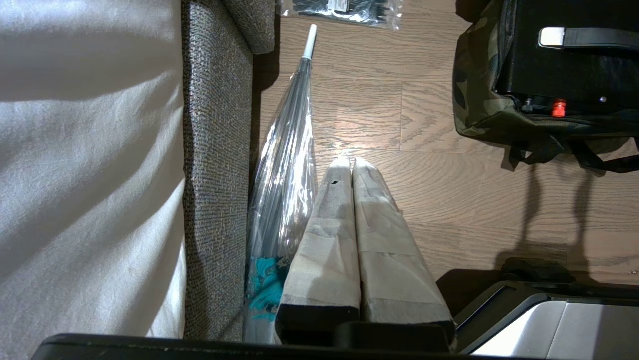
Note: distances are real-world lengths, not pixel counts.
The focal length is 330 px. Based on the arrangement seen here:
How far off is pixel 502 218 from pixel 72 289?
0.633 m

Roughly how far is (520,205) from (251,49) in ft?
1.768

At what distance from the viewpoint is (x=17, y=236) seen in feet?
0.426

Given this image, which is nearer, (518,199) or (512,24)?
(512,24)

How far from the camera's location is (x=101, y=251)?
178 millimetres

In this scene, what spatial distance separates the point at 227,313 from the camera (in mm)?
388

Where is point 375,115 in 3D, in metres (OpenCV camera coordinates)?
(0.105, -0.131, 0.607)

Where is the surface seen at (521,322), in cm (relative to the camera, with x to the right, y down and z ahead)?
(21.4, 14.5, 33.8)

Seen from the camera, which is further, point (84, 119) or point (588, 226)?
point (588, 226)

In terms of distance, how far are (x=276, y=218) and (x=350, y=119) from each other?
23.0 centimetres

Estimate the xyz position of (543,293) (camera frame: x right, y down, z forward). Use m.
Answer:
(0.239, 0.115, 0.340)

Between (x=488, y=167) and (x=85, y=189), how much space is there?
2.013ft

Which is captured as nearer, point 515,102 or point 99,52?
point 99,52

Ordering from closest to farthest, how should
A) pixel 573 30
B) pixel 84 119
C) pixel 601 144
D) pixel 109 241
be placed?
pixel 84 119 → pixel 109 241 → pixel 573 30 → pixel 601 144

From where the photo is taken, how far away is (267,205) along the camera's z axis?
0.549m

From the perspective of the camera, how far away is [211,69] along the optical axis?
315 mm

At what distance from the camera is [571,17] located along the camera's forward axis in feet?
1.449

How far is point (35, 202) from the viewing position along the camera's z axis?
0.135 metres

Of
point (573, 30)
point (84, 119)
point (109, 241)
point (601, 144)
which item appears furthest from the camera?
point (601, 144)

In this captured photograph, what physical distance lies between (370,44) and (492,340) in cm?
51.6

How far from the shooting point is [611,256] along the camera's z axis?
586mm

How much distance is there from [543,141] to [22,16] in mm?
611

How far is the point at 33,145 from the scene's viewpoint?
5.26 inches
